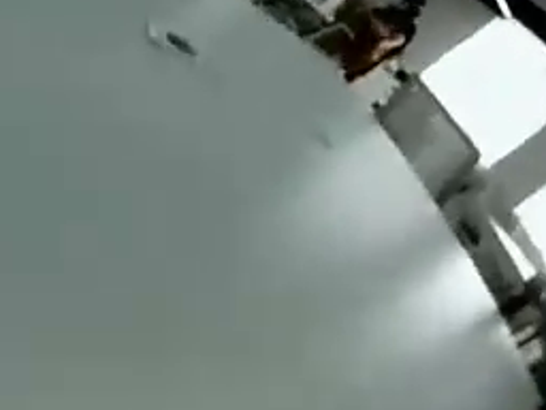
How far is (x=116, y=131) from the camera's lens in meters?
0.259

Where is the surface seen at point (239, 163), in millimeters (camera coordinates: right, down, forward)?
(-25, -32, 348)

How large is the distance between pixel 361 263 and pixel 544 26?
540.1 centimetres

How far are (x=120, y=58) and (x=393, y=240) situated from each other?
35.2cm

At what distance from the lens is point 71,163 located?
0.211m

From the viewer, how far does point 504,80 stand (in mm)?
4663

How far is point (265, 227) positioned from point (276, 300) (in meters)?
0.063

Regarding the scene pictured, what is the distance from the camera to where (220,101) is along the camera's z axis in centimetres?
41.2

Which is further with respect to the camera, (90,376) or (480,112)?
(480,112)

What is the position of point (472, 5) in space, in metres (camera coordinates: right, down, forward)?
(2.545, -2.726, 5.093)

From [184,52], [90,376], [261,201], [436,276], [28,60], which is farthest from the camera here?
[436,276]

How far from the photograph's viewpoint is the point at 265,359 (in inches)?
8.50

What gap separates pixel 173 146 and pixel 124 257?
116 millimetres

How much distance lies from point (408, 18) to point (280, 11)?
0.950 m

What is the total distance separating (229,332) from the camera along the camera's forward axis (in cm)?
21.1

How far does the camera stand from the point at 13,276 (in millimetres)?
146

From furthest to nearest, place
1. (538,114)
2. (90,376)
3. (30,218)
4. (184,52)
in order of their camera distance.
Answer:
(538,114), (184,52), (30,218), (90,376)

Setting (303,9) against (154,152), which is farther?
(303,9)

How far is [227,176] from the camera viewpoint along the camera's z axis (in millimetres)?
319

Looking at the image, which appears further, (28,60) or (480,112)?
(480,112)

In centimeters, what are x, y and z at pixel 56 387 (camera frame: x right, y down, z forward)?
(-7.3, 5.8, 12.9)

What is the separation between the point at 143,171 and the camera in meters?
0.250

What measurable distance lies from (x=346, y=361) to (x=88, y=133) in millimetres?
207
